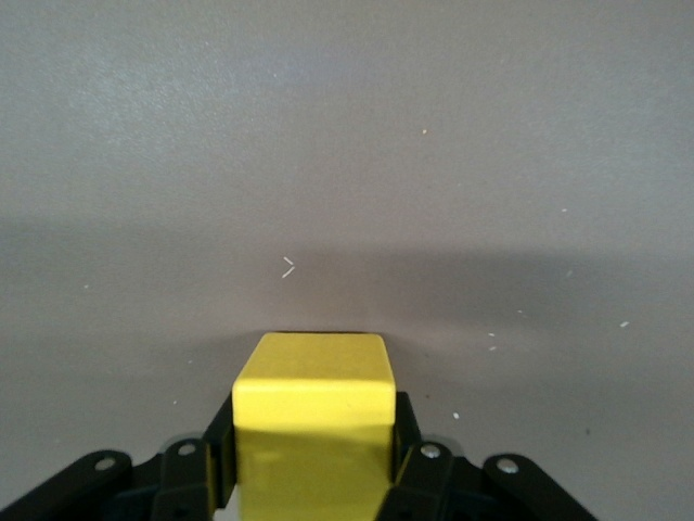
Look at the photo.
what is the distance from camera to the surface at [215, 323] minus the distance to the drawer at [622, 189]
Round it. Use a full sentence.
I can't see the drawer here.
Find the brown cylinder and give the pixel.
I don't see a brown cylinder.
